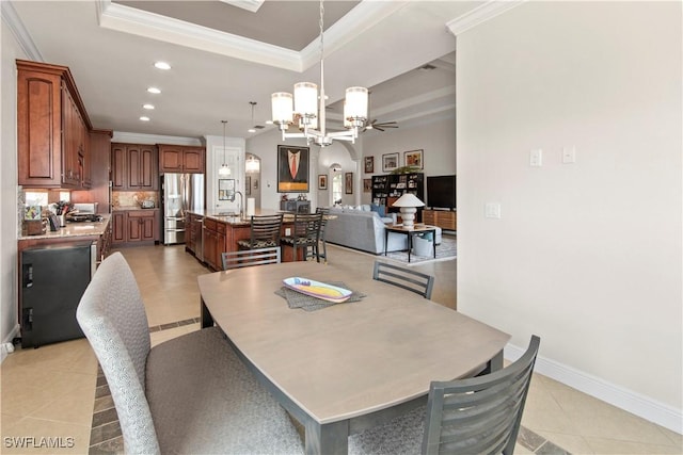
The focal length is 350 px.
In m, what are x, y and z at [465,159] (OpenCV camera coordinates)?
(1.01, -0.56, 2.82)

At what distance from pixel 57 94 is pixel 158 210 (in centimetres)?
552

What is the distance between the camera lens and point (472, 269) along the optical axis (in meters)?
2.83

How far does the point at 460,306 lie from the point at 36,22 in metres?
4.20

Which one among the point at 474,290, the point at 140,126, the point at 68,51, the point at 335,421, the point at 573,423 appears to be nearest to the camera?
the point at 335,421

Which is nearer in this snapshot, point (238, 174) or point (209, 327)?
point (209, 327)

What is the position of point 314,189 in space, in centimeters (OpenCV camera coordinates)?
(-95, -134, 1212)

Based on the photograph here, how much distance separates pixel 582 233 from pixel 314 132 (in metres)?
1.81

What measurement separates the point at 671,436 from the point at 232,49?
4.46 m

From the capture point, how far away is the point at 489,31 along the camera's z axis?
260 centimetres

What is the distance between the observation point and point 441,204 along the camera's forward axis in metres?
9.59

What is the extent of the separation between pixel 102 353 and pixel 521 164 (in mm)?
2545

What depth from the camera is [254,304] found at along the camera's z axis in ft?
5.09

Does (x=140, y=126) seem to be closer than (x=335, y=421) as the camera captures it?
No

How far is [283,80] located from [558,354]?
13.3 feet

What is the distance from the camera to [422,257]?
640cm

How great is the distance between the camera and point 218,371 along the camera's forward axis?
1.42 metres

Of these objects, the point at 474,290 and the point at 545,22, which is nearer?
the point at 545,22

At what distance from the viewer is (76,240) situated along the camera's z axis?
3133 millimetres

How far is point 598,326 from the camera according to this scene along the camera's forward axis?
6.85 feet

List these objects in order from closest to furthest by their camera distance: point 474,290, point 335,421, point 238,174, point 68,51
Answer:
point 335,421 → point 474,290 → point 68,51 → point 238,174

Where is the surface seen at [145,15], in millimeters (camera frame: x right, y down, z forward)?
(-1746, -1893, 3092)

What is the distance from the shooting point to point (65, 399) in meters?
2.07
